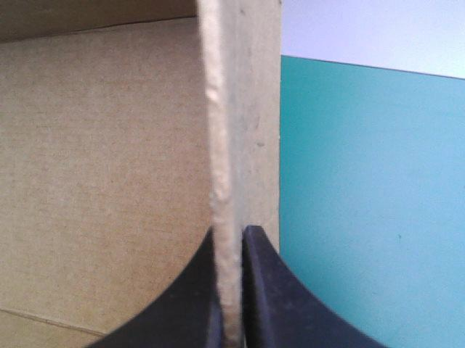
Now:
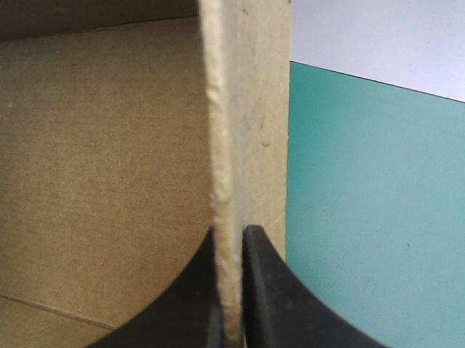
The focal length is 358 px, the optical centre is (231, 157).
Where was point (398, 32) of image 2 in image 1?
[394, 15]
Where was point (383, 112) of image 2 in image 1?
[379, 100]
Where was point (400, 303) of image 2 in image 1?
[396, 298]
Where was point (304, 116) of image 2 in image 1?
[298, 109]
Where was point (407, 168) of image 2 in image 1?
[403, 157]
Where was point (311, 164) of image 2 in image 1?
[304, 158]
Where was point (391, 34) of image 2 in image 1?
[387, 17]
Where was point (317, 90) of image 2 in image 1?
[311, 82]
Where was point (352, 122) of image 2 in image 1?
[346, 112]
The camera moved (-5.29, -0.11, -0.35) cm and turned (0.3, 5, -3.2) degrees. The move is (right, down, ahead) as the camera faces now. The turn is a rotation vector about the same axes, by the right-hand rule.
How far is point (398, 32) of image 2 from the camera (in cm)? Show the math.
Match in image 1: (394, 15)
Lens distortion: small
Corrected for the turn = (394, 15) rotated by (-0.3, -5, 3.2) degrees = (365, 30)
Shift in x = 365 − 398 = -33 px
Pixels from centre = 365 − 231 = 134 px
Depth = (focal length × move right − pixels from centre × move ahead) ÷ shift = (358 × (-5.29) − 134 × (-0.35)) ÷ (-33) = (-1893.82 − (-46.9)) ÷ (-33) = -1846.92 ÷ (-33) = 56.0 cm
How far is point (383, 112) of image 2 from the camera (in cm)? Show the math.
Match in image 1: (379, 100)
Lens distortion: small
Corrected for the turn = (379, 100) rotated by (-0.3, -5, 3.2) degrees = (346, 111)
Shift in x = 346 − 383 = -37 px
Pixels from centre = 346 − 231 = 115 px
Depth = (focal length × move right − pixels from centre × move ahead) ÷ shift = (358 × (-5.29) − 115 × (-0.35)) ÷ (-37) = (-1893.82 − (-40.25)) ÷ (-37) = -1853.57 ÷ (-37) = 50.1 cm
